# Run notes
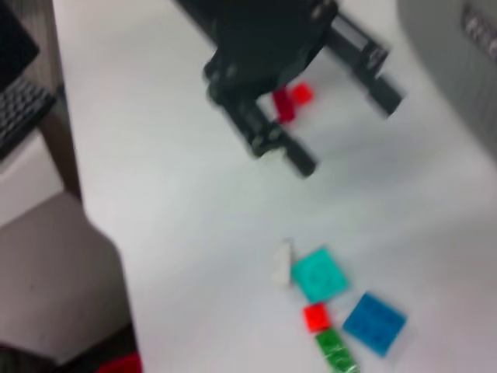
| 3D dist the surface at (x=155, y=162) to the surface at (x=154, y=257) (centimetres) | 9.5 |
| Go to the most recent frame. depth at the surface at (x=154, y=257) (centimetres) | 38.6 |
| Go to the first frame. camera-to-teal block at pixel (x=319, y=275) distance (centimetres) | 33.9 |
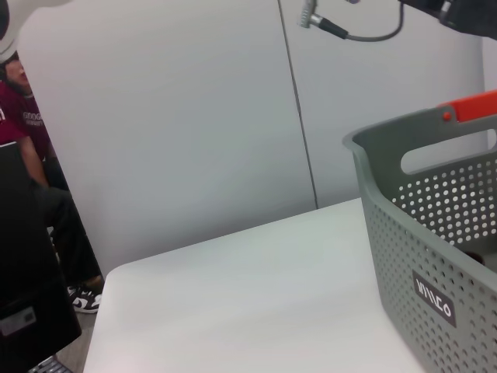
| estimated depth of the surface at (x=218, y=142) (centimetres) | 78.0 |
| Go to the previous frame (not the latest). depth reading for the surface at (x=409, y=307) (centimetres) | 32.2 |
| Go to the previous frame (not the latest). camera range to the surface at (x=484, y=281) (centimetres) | 31.9 |
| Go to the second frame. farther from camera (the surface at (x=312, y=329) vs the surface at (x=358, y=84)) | surface at (x=358, y=84) |
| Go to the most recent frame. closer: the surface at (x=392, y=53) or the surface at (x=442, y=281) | surface at (x=442, y=281) |
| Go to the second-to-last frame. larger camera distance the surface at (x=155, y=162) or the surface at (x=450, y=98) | surface at (x=155, y=162) |
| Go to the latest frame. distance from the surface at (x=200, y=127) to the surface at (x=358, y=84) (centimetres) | 27.0 |
